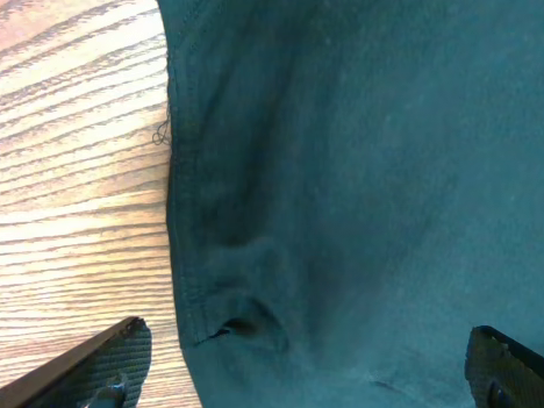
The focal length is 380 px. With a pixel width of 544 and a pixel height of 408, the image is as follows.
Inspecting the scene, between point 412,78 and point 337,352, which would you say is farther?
point 337,352

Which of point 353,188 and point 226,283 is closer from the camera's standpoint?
point 353,188

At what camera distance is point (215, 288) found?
0.199 m

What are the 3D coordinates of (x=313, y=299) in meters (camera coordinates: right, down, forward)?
(0.022, 0.051, 0.199)

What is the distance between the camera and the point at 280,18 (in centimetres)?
15.6

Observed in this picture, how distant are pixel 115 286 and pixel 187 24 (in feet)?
0.433

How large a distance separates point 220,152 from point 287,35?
0.059 m

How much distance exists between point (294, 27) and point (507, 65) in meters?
0.094

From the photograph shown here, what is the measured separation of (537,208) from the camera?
0.176 meters

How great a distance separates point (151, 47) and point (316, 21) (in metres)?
0.069

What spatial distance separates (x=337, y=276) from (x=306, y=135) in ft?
0.245

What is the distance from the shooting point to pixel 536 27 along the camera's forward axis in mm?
149

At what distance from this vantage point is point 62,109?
174 mm

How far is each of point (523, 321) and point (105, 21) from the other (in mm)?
255

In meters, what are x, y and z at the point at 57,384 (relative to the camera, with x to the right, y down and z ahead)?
(-0.036, 0.030, 0.066)

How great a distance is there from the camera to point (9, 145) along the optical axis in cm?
18.1

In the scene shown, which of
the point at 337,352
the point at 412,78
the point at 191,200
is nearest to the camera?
the point at 412,78

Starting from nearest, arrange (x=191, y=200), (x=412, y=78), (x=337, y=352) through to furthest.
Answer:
(x=412, y=78)
(x=191, y=200)
(x=337, y=352)

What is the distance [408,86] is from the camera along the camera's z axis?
0.161 meters

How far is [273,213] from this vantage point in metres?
0.184

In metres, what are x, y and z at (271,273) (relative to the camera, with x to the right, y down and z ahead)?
(0.000, 0.036, 0.195)

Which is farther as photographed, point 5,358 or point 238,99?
point 5,358

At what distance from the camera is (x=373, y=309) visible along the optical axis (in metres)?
0.200
